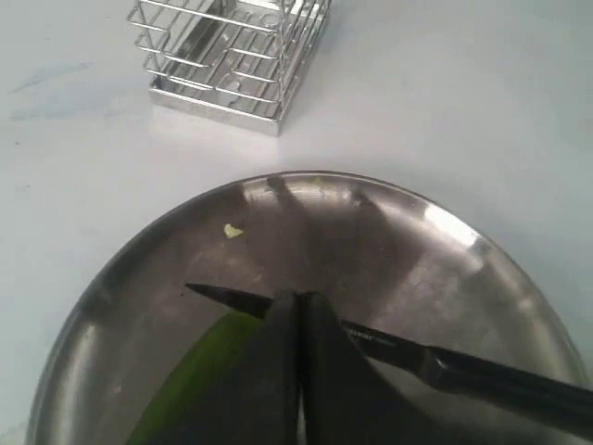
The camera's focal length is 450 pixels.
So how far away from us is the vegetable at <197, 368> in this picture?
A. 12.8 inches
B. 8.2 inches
B
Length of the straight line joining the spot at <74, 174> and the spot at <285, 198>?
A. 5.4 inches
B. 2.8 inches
A
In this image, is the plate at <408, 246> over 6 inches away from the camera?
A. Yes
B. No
A
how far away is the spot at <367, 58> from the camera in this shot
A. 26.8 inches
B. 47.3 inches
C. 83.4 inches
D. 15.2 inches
D
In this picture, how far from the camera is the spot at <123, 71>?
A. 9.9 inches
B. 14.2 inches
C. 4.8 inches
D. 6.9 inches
B
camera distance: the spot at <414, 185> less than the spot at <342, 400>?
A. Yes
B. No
B
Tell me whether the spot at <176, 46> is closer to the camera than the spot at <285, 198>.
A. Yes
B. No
B
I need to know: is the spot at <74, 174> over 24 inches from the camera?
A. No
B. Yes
A
